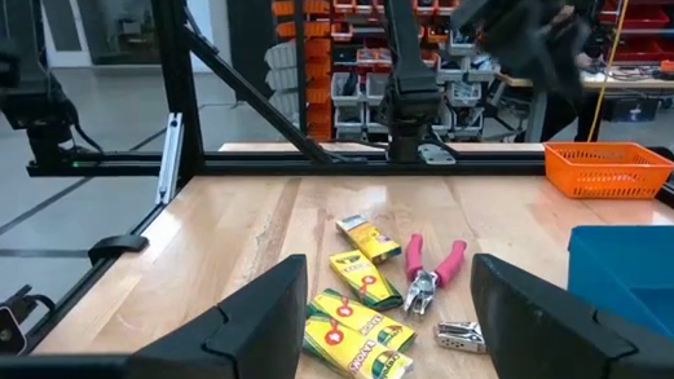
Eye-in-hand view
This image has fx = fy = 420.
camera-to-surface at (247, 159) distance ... 0.734 metres
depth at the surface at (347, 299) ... 0.381 metres
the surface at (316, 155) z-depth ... 0.704 metres
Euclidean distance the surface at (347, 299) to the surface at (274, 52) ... 2.478 metres
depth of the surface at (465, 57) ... 2.116 metres
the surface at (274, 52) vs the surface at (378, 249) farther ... the surface at (274, 52)
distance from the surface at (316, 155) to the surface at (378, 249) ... 0.286 metres
